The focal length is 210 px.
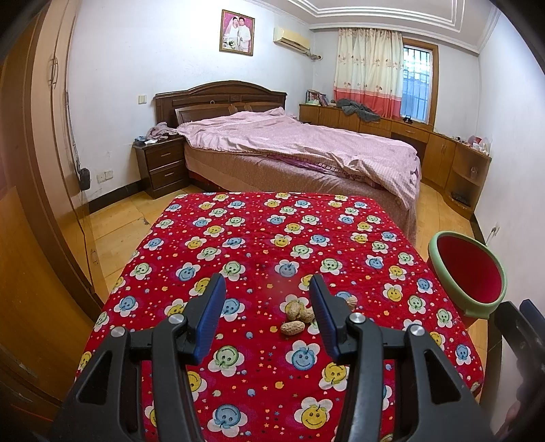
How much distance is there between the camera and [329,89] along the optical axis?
3.193 meters

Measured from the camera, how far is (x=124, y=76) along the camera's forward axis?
1.226m

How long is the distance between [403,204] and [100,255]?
1826 mm

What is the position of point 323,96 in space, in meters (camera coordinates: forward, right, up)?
(3.280, 0.992, 2.395)

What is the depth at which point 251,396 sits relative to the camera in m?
0.160

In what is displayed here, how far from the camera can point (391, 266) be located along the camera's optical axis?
1.065ft

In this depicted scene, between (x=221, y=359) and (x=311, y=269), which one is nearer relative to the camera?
(x=221, y=359)

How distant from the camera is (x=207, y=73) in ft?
6.210

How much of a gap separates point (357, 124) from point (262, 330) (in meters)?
3.444

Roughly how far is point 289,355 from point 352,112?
11.565ft

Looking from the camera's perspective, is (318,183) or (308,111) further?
(308,111)

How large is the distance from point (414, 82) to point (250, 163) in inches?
132.22

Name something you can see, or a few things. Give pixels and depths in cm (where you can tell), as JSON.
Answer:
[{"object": "wardrobe", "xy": [30, 170]}, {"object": "walnut", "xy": [352, 302]}, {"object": "pink quilt", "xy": [299, 146], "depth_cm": 121.0}, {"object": "dark nightstand", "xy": [161, 167], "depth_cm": 167.7}]

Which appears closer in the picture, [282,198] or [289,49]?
[282,198]

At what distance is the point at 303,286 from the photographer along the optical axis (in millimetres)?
295

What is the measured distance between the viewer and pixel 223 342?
0.709ft

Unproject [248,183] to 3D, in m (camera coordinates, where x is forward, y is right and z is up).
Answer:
(1.391, -0.148, 0.280)

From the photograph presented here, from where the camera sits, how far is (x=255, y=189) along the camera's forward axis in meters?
1.364
